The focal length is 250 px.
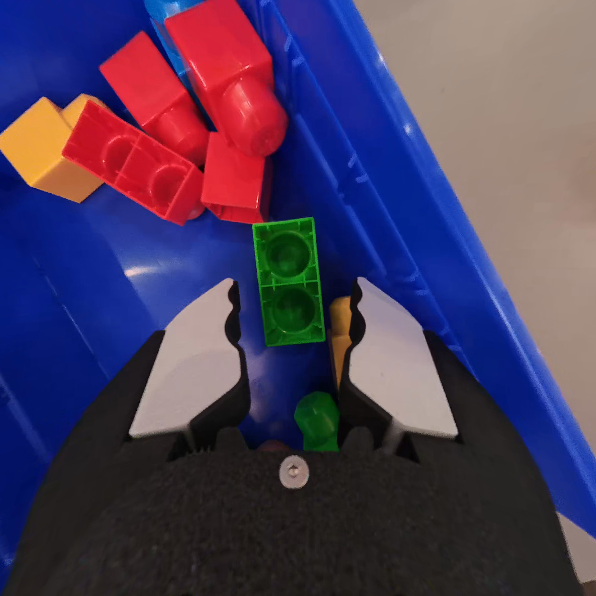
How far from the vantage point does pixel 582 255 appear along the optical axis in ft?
0.527

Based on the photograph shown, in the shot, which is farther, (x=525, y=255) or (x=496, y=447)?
(x=525, y=255)

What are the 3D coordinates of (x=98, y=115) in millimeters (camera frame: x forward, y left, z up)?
(129, 103, 94)

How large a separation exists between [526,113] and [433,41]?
0.243 feet

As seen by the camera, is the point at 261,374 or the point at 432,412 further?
the point at 261,374

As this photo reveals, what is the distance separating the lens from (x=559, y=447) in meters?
0.071

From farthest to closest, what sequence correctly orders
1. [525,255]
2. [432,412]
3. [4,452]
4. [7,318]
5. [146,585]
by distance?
[525,255] → [7,318] → [4,452] → [432,412] → [146,585]

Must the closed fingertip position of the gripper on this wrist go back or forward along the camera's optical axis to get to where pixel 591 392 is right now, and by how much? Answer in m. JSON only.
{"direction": "forward", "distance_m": 0.023}

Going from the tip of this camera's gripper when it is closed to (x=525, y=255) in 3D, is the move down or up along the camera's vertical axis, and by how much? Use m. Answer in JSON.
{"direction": "up", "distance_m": 0.018}

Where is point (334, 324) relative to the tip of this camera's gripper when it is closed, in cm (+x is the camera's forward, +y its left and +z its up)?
(0.2, -2.2, -2.5)

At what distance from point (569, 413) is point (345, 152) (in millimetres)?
104

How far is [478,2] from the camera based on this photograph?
154 millimetres

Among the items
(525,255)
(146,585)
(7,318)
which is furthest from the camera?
(525,255)

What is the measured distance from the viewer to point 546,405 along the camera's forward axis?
6.8cm

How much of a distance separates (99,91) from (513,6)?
0.256 m

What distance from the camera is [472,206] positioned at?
162 mm

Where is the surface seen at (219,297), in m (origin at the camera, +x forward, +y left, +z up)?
(0.108, 0.034, 0.000)

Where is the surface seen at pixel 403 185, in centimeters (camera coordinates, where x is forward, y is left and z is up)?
(7.4, -3.1, 3.3)

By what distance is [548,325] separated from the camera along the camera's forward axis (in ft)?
0.539

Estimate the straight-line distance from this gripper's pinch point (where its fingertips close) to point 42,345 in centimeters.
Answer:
15.7

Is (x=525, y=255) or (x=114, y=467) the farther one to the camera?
(x=525, y=255)

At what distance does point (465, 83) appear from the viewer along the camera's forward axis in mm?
157

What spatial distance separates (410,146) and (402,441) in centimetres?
7.5

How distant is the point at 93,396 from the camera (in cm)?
16.2

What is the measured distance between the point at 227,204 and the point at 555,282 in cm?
21.1

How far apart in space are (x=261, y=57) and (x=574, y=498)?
7.37 inches

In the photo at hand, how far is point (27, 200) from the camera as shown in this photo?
0.170 metres
